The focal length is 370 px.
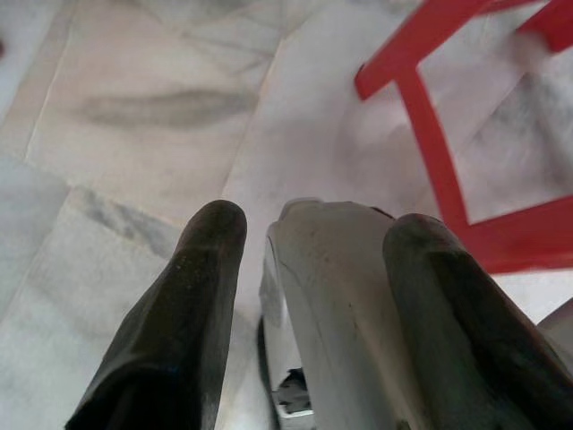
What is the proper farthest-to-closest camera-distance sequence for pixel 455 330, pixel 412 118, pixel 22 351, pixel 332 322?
pixel 22 351
pixel 412 118
pixel 332 322
pixel 455 330

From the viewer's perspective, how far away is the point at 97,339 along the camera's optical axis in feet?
1.636

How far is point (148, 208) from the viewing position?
1.707ft

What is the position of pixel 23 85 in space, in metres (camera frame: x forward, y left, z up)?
(0.523, 0.383, 0.191)

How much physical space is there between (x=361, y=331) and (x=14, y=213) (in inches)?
22.65

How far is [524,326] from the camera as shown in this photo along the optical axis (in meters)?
0.061

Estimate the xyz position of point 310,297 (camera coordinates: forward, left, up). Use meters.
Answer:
(0.121, -0.007, -0.027)

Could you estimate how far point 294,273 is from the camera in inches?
5.68

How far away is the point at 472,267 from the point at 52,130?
60.0 centimetres

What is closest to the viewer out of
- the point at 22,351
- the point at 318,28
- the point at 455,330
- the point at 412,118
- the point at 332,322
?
the point at 455,330

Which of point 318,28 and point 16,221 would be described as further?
point 318,28

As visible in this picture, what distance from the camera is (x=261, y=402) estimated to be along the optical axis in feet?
1.651

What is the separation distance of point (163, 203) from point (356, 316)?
1.550 ft

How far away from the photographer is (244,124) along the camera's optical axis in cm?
54.2

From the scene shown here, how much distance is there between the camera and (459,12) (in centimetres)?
34.2

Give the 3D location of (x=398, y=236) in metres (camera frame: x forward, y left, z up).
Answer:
(0.091, -0.027, -0.005)

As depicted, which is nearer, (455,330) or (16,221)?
(455,330)

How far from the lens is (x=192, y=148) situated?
0.533 m

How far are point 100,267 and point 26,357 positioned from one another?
0.149m

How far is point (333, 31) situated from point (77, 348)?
0.592 meters

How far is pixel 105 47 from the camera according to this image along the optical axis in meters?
0.539

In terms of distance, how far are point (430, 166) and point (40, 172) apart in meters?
0.524
